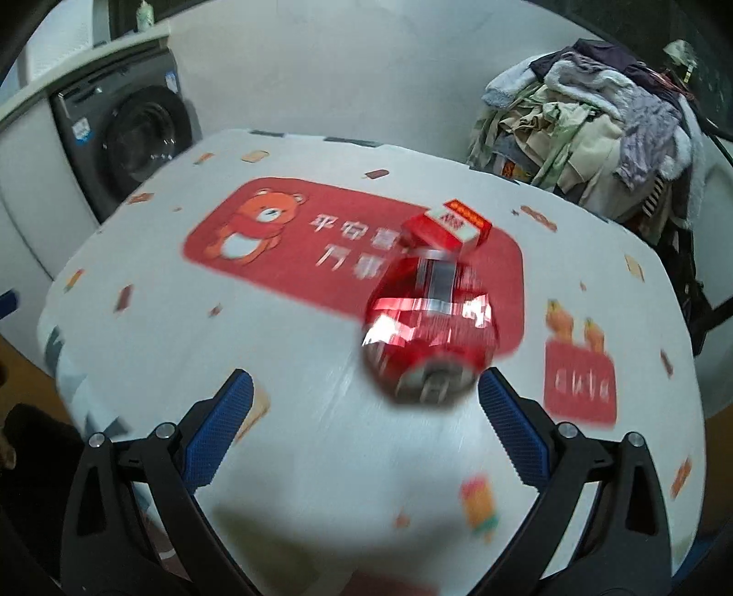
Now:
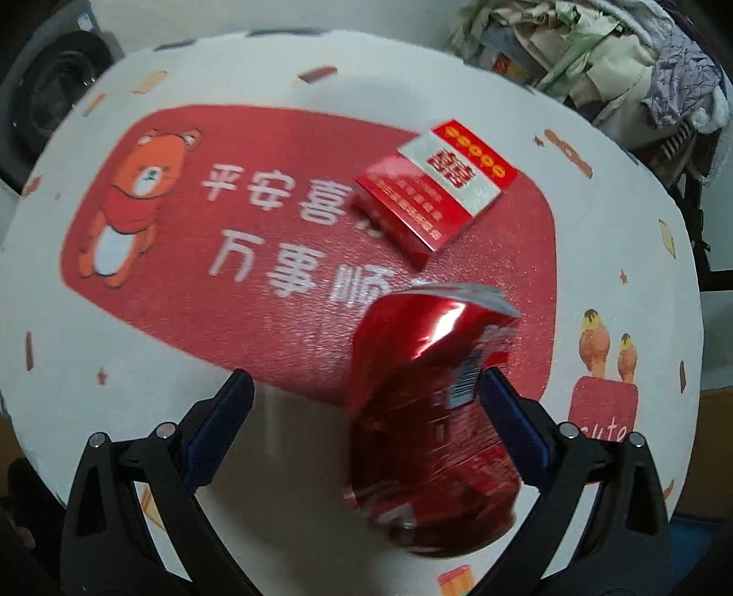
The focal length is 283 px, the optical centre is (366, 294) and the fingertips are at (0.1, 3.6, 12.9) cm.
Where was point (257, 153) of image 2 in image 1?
[344, 212]
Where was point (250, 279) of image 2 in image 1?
[341, 269]
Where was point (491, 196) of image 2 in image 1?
[473, 234]
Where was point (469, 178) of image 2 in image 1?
[461, 226]
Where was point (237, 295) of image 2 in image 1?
[333, 275]
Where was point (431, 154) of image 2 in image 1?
[442, 214]
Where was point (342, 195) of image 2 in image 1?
[395, 235]
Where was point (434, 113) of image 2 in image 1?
[446, 196]
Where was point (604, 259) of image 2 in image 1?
[565, 275]
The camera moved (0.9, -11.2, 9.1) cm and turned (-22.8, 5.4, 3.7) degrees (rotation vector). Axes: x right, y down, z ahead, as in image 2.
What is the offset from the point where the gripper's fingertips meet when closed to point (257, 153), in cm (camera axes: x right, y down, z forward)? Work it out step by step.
In image 1: (344, 212)
Lens distortion: too large to triangulate
Depth ≈ 15.9 cm
Right of the camera ≈ -7.2 cm
Down from the camera ≈ -9.2 cm
From the fingertips = (right, down, depth) - fingertips = (-7.2, -9.2, 15.9) - (0.1, 3.6, 12.9) = (-7.3, -12.8, 3.0) cm
Would the fingertips close on that exact spot? no
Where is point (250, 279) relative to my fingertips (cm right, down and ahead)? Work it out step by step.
In image 1: (341, 269)
Lens distortion: small
Without the rotation = (341, 269) rotated by (22.8, -5.4, -3.7) degrees = (303, 146)
Disparity in y = 146 - 279 = -133 px
Pixels from centre = 146 - 294 = -148 px
Depth = (focal length × move down - pixels from centre × move ahead) / disparity = (283 × (-11.2) - (-148) × 9.1) / (-133) = (-3169.6 - (-1346.8)) / (-133) = -1822.8 / (-133) = 13.7 cm
Right of the camera ≈ -6.0 cm
Down from the camera ≈ -0.8 cm
From the fingertips = (right, down, depth) - fingertips = (-6.0, -0.8, 13.7) - (0.1, 3.6, 12.9) = (-6.1, -4.4, 0.8) cm
Would the fingertips close on that exact spot? no
